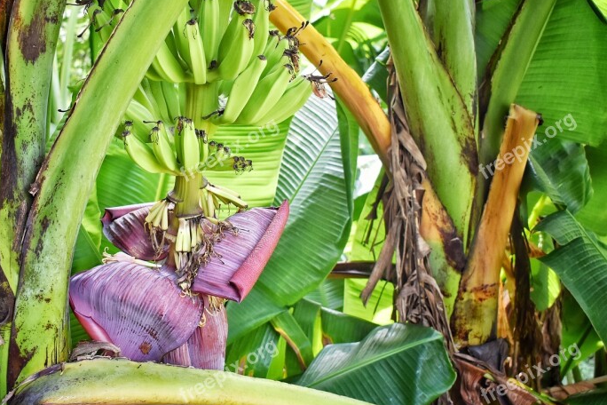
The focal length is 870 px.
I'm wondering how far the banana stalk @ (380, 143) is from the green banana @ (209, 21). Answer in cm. Looks like 45.5 centimetres.
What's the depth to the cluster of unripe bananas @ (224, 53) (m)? The camera is 1.136 metres from the cluster of unripe bananas @ (224, 53).
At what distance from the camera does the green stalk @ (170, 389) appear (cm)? Depth: 98.1 centimetres.
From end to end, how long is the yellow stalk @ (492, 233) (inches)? I make the yellow stalk @ (492, 233) about 15.5 inches.
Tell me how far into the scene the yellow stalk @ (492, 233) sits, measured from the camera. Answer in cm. The camera is 140.5 centimetres from the yellow stalk @ (492, 233).
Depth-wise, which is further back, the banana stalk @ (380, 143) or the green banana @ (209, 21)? the banana stalk
